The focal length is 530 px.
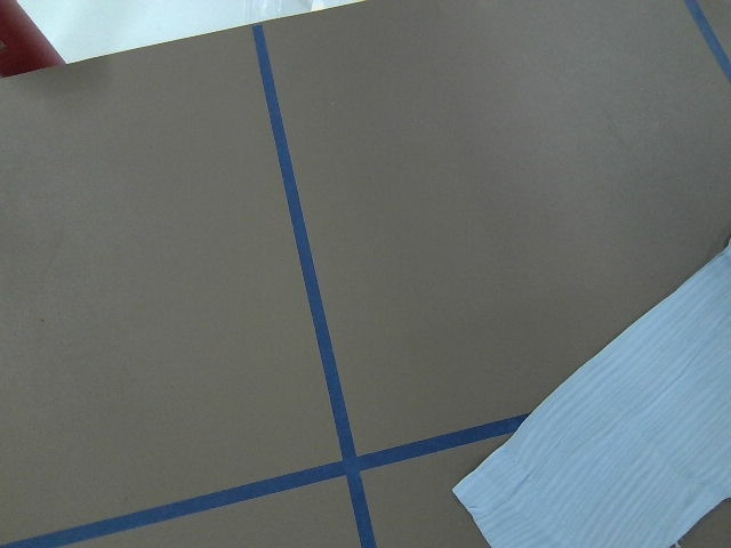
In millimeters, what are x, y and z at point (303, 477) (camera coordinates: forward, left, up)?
(371, 44, -140)

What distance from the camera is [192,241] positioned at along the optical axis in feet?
1.406

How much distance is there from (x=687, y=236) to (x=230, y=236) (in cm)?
36.4

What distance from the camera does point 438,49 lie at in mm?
480

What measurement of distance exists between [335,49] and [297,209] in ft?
0.529

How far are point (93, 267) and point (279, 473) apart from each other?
22.0 centimetres

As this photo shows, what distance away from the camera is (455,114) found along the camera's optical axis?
459 millimetres

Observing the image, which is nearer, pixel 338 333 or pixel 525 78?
pixel 338 333

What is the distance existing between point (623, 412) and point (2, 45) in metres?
0.621

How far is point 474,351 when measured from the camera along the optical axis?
396mm

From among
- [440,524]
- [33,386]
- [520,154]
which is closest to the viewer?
[440,524]

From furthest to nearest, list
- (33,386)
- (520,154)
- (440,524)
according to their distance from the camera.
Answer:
(520,154), (33,386), (440,524)

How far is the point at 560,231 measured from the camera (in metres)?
0.424

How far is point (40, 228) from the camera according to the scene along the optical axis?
435 mm

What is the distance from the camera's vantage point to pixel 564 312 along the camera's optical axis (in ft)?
1.323

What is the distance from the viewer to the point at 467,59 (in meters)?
0.476

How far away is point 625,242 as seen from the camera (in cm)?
41.9

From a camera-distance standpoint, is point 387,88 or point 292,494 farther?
point 387,88

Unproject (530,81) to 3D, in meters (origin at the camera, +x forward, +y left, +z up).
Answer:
(0.467, -0.145, 0.172)

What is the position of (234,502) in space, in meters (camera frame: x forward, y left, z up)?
(0.368, 0.091, -0.156)

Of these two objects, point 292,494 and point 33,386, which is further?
point 33,386

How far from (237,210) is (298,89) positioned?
126mm

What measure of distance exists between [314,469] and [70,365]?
201 millimetres
